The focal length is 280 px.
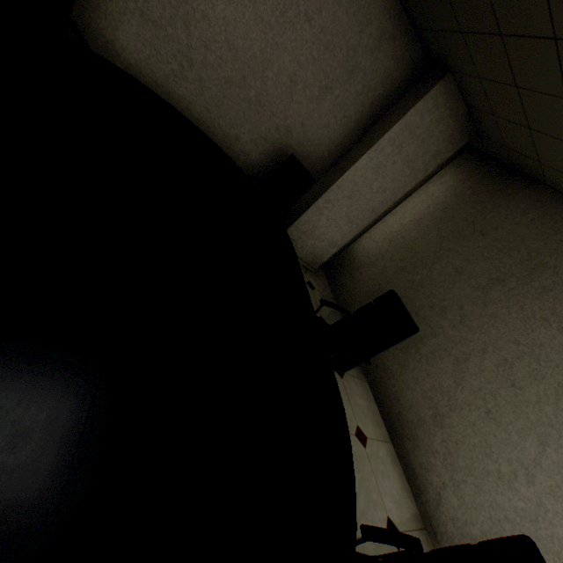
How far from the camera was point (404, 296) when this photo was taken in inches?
156

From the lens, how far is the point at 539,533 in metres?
2.21

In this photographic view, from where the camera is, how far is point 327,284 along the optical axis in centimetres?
513

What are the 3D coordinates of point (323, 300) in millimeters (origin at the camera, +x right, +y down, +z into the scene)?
(391, 177, 2637)

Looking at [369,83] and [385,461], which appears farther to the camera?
[369,83]

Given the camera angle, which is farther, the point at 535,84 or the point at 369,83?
the point at 369,83

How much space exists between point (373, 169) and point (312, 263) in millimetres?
1740

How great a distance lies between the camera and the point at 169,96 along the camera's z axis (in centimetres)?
328

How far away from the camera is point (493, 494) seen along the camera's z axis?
2.49 meters

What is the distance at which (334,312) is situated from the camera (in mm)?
4512

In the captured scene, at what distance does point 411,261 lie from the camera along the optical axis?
4.12 meters

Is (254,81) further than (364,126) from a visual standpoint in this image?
No

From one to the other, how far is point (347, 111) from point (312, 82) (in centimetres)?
58

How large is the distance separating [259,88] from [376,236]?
2.85 metres

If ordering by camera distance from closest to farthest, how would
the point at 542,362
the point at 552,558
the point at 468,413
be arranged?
1. the point at 552,558
2. the point at 542,362
3. the point at 468,413

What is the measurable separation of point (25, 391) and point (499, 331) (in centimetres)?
373

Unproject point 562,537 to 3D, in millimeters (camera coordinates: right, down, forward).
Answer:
(2126, 1933, 2129)

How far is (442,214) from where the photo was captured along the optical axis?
13.4ft

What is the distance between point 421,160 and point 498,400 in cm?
306

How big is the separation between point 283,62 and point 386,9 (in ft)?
3.99

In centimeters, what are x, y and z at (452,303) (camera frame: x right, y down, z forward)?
(210, 26, 345)

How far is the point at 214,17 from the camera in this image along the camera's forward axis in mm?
2893

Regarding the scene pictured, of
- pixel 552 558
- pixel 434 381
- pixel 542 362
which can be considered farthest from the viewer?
pixel 434 381
